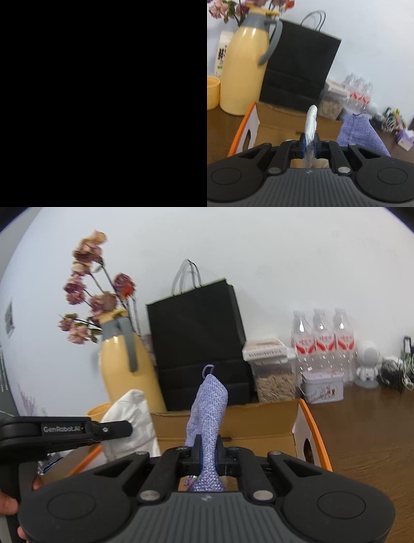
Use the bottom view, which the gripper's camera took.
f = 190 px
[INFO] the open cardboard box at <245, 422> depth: 33.5 centimeters
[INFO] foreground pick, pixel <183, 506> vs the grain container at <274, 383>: pixel <183, 506>
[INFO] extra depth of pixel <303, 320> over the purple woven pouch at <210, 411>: 31.4 centimeters
